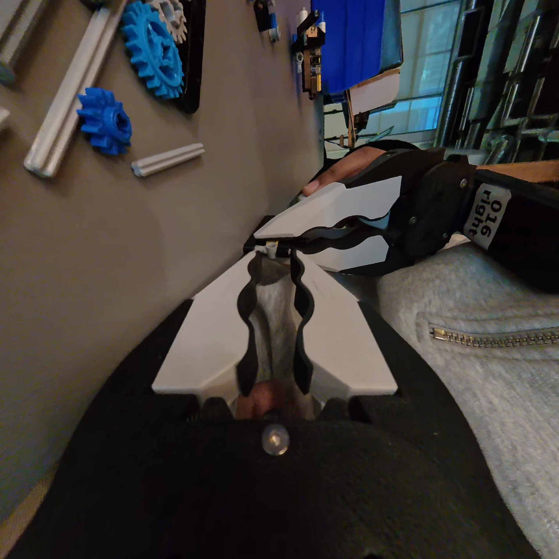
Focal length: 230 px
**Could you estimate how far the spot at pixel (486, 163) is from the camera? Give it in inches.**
125.7 inches.

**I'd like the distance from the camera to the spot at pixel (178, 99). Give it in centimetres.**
8.6 centimetres.

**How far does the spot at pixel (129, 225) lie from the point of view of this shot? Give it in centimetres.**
7.2 centimetres.

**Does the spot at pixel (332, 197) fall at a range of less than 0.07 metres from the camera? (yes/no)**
No.

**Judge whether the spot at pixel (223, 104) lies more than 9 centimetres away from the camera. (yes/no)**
Yes.

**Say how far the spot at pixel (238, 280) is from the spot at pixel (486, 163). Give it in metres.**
4.481 metres.

